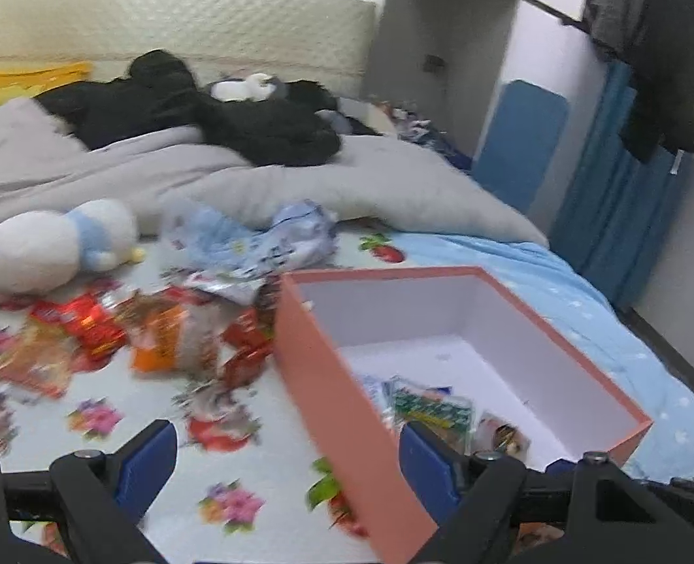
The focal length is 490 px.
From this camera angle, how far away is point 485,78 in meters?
2.027

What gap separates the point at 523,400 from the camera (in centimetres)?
62.8

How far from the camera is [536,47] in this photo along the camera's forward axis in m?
1.924

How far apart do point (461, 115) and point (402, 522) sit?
2152 millimetres

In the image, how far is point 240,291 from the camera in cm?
61.9

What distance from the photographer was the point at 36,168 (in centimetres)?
77.2

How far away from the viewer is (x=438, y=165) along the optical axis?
1.315 m

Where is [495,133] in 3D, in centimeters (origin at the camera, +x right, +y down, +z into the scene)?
(66.5, -65.6, 202.6)

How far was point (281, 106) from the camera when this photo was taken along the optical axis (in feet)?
3.945

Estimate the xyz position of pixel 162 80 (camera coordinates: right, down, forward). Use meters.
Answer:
(-0.457, -0.526, 1.115)

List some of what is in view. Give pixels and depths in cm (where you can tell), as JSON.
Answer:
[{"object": "grey blanket", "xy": [42, 174], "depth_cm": 73.3}, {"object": "bed", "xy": [247, 461], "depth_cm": 45.1}, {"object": "pink box", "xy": [539, 325], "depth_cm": 60.0}, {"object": "flowery sheet", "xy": [232, 501], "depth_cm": 40.4}, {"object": "green pack", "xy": [431, 410]}]

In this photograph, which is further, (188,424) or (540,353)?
(540,353)

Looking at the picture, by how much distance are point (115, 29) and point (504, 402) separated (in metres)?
1.932

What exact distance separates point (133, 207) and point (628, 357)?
36.41 inches

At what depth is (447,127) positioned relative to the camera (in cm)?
229.1

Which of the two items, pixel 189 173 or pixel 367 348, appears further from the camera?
pixel 189 173

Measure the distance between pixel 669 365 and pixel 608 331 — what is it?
1635 mm

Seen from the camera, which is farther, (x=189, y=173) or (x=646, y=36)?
(x=646, y=36)
